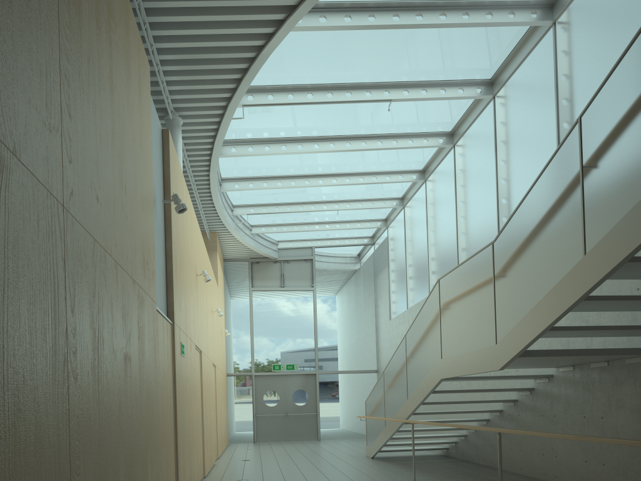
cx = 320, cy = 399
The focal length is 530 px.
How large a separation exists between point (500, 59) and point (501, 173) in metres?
1.56

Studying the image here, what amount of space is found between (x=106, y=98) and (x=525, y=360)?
13.9 ft

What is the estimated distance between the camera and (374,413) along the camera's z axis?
412 inches

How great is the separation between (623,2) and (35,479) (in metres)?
7.05

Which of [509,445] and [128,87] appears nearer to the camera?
[128,87]

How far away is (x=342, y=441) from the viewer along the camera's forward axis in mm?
15828

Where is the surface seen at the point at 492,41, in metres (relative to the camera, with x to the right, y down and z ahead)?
(2.39, -4.96, 7.36)

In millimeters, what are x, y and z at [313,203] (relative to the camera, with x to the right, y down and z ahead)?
(-163, -4886, 13228)

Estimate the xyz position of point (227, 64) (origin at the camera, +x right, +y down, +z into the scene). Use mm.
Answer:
(-1134, -4084, 6488)

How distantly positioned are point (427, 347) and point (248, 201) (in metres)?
7.56

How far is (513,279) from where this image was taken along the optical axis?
4.77m

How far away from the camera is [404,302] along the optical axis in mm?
13779

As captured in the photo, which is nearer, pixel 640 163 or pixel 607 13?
pixel 640 163

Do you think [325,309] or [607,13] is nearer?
[607,13]

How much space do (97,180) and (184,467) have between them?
380cm

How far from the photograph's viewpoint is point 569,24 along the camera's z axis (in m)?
6.43

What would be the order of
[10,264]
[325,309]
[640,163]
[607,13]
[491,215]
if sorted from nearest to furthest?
[10,264], [640,163], [607,13], [491,215], [325,309]

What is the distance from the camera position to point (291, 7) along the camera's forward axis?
18.7 feet

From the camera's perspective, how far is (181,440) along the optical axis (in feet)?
19.5

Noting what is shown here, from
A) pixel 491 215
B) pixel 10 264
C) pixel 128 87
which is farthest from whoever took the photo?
pixel 491 215

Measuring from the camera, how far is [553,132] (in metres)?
6.85

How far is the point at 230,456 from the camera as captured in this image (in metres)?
12.1

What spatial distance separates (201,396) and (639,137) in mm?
6746
